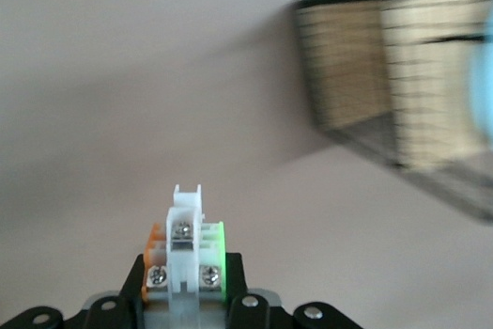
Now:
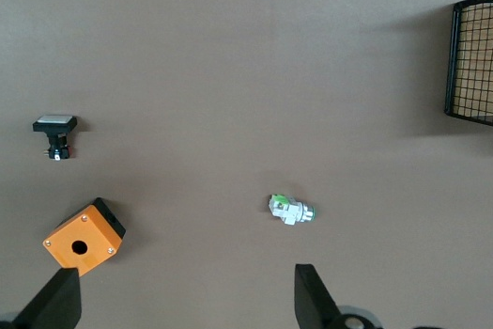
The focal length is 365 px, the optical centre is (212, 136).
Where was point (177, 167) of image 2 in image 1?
[26, 277]
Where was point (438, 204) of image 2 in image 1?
[331, 221]
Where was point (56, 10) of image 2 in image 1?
out of view
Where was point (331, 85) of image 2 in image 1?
[172, 137]
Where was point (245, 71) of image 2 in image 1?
[63, 152]
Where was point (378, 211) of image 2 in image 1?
[271, 247]
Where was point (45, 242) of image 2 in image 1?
out of view
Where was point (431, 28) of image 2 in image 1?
[268, 42]
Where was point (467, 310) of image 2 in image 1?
[387, 305]
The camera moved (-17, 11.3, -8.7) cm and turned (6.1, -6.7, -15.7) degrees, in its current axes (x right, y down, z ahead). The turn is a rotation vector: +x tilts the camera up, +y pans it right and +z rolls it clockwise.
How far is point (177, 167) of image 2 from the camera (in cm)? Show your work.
Same point in image 1: (26, 277)
Lens distortion: small
Corrected for the turn = (26, 277) rotated by (-6.1, 6.7, 15.7) degrees = (35, 264)
Parallax in x = 35 - 177 = -142 px
Pixels from centre = 35 - 212 = -177 px
Depth = (focal length * move right - pixels from centre * move ahead) / parallax = (365 * (-17) - (-177) * (-8.7)) / (-142) = (-6205 - 1539.9) / (-142) = -7744.9 / (-142) = 54.5 cm
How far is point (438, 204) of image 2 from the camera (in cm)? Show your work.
Same point in image 1: (331, 221)
Lens distortion: small
Corrected for the turn = (331, 221) rotated by (-6.1, 6.7, 15.7) degrees = (349, 305)
Parallax in y = 305 - 204 = 101 px
Pixels from centre = 305 - 136 = 169 px
Depth = (focal length * move down - pixels from centre * move ahead) / parallax = (365 * 11.3 - 169 * (-8.7)) / 101 = (4124.5 - (-1470.3)) / 101 = 5594.8 / 101 = 55.4 cm
